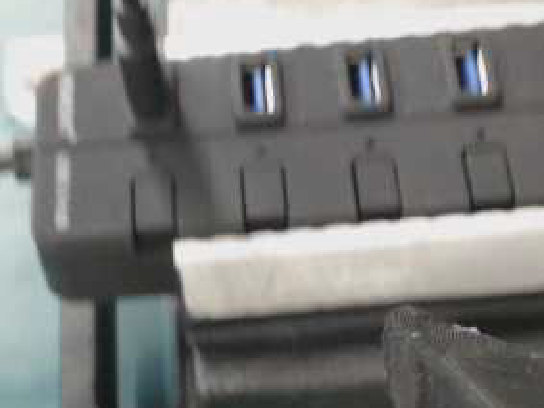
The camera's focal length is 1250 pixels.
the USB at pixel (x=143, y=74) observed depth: 23.2cm
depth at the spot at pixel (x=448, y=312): 22.0cm
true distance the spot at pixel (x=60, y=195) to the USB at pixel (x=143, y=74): 2.7cm
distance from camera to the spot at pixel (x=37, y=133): 24.3cm
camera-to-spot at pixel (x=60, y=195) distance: 23.4cm
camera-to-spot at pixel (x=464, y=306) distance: 22.0cm
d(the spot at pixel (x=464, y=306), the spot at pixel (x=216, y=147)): 5.6cm
